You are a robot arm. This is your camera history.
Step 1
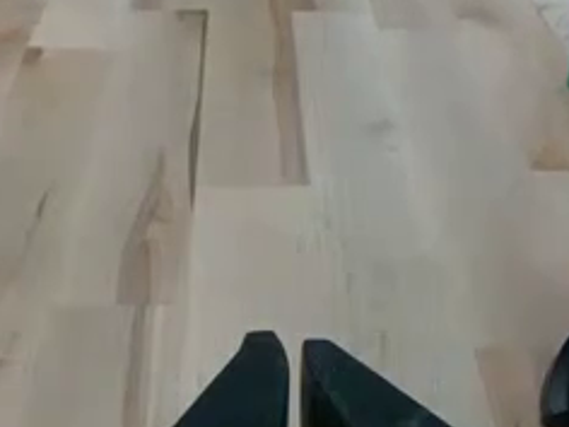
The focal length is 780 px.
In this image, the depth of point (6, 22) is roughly 39.7cm.
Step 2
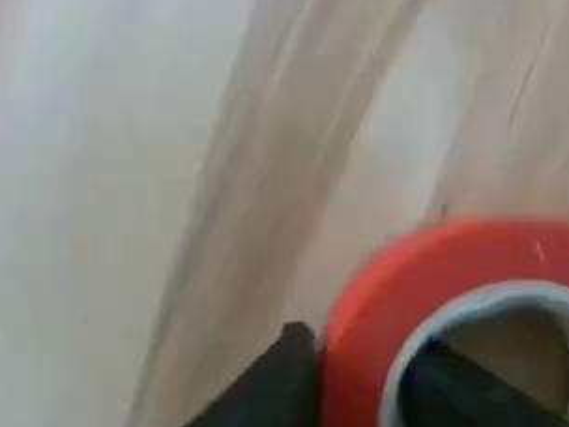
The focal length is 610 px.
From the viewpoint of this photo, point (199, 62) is 12.0cm away.
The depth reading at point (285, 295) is 11.9cm.
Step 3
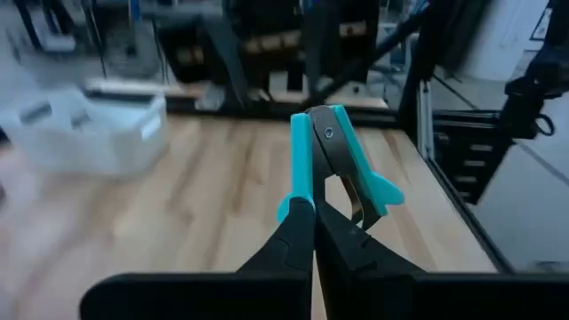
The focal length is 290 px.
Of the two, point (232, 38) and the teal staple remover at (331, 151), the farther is point (232, 38).
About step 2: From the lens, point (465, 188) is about 11.7cm away.
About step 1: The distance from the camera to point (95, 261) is 26.0cm.
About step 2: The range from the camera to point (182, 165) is 12.0cm.
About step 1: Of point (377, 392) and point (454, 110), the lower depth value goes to point (377, 392).
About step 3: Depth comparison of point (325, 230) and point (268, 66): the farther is point (268, 66).
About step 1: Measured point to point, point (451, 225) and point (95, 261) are 12.7cm apart.
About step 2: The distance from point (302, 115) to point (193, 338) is 4.9cm.
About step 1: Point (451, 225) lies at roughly 28.7cm from the camera.
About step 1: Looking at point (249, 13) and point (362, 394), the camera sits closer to point (362, 394).
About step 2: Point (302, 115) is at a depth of 11.9cm.
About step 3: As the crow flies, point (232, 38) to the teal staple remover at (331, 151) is 15.6cm.
